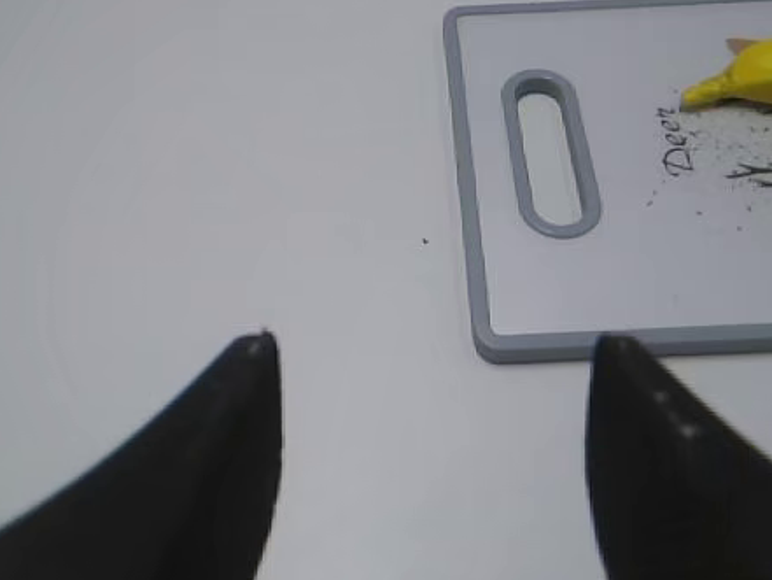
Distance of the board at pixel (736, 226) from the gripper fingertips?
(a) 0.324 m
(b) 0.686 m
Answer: (a)
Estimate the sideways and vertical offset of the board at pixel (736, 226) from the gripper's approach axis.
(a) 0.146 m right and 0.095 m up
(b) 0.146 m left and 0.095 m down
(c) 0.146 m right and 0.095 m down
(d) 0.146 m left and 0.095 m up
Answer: (c)
